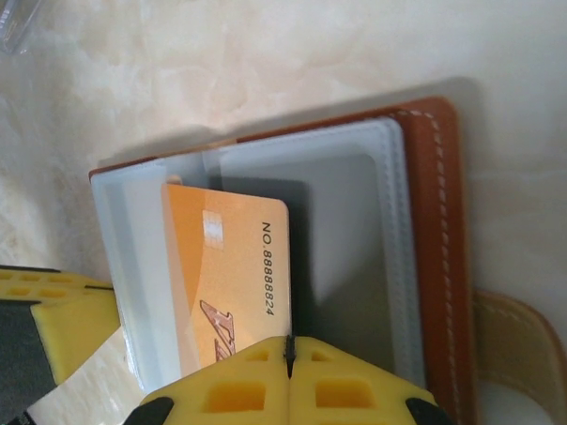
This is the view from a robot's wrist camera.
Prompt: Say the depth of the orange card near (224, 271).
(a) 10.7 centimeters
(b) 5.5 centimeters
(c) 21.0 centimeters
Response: a

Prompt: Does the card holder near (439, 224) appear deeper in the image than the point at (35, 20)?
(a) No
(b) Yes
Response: a

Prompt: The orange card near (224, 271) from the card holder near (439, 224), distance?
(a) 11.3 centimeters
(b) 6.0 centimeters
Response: b

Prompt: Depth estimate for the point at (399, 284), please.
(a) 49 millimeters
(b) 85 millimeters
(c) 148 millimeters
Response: b

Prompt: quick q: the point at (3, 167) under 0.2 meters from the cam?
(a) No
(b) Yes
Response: a

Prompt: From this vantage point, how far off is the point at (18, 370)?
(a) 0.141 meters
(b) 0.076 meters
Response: a

